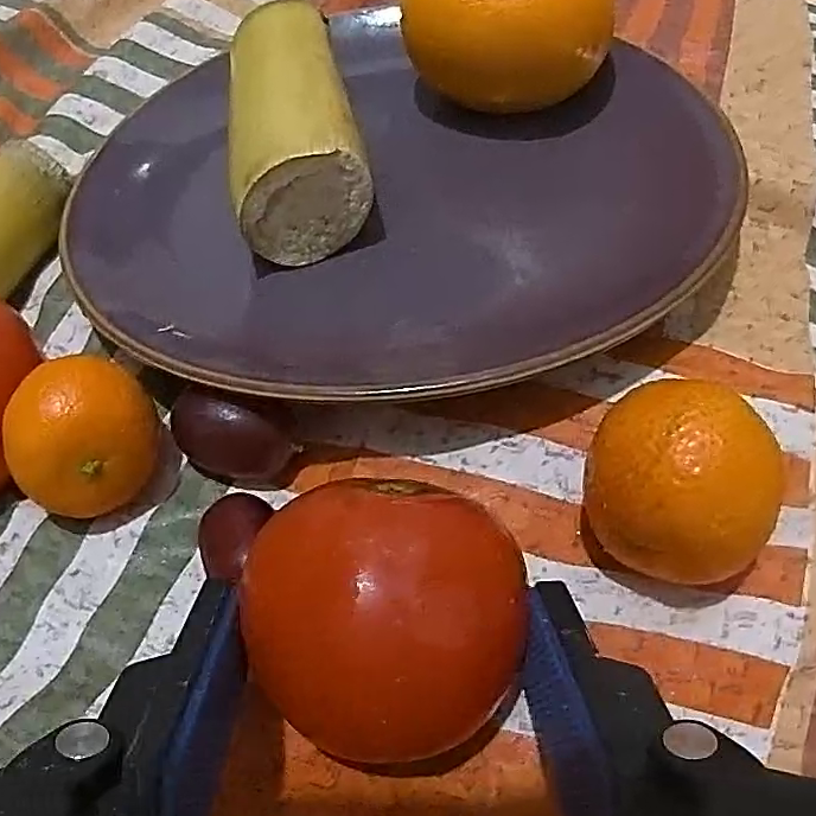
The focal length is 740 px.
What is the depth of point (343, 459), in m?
0.15
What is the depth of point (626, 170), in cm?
18.8
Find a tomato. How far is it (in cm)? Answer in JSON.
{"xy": [383, 593], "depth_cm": 9.8}
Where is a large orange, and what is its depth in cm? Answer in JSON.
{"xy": [508, 20], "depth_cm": 18.2}
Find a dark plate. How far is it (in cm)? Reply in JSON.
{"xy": [521, 246], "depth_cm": 17.8}
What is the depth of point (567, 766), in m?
0.09
